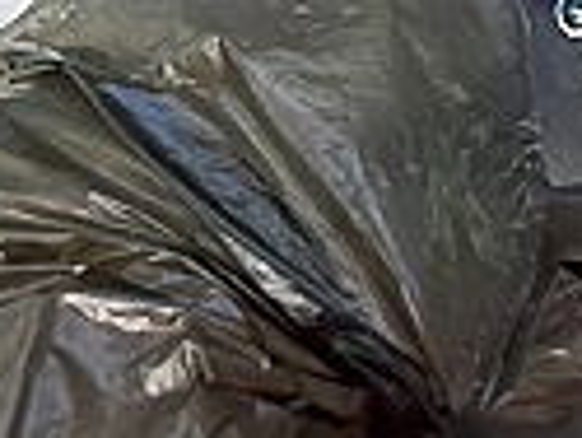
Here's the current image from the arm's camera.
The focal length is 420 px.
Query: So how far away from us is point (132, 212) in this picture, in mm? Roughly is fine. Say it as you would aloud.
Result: One hundred fifty-nine millimetres.
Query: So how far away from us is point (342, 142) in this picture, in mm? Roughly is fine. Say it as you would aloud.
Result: One hundred twenty-six millimetres.
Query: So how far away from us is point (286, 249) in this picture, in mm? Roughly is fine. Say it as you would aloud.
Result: One hundred twenty-nine millimetres.
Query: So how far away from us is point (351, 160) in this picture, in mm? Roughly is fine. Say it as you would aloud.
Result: One hundred twenty-five millimetres.
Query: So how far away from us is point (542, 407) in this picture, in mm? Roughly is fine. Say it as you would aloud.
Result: One hundred twenty-seven millimetres.
